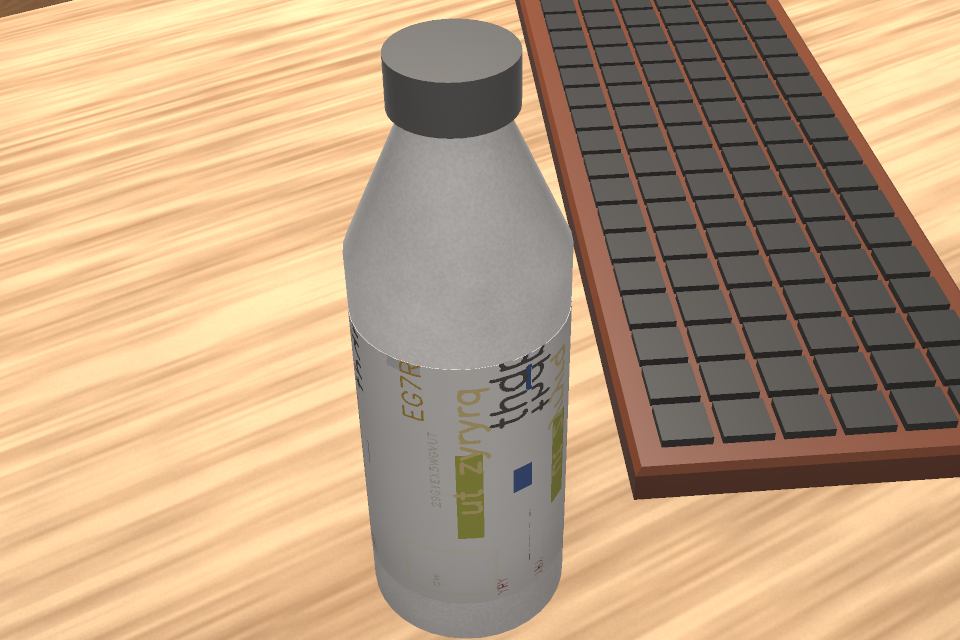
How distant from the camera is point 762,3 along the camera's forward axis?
627 millimetres

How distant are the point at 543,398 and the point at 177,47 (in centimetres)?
40.3

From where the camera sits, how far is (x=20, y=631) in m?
0.35

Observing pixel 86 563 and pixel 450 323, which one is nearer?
pixel 450 323

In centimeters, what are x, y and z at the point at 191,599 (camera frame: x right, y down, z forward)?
(-8.2, 8.0, 36.0)

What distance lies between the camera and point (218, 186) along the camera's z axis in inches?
20.96

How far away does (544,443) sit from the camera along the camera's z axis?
31.4 centimetres

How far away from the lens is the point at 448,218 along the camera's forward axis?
0.27m

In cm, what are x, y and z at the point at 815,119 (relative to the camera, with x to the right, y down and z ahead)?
(14.2, -8.5, 53.4)

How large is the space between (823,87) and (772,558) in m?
0.27

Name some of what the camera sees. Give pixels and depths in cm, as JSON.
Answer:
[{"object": "bottle", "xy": [461, 339], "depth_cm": 28.2}]

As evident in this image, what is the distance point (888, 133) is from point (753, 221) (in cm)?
12.0

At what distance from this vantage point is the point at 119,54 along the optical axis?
2.068ft

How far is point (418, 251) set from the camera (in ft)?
0.90

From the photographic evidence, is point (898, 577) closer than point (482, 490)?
No

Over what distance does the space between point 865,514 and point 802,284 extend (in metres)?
0.10

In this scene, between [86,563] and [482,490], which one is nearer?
[482,490]

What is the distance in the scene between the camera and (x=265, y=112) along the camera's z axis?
58.2cm
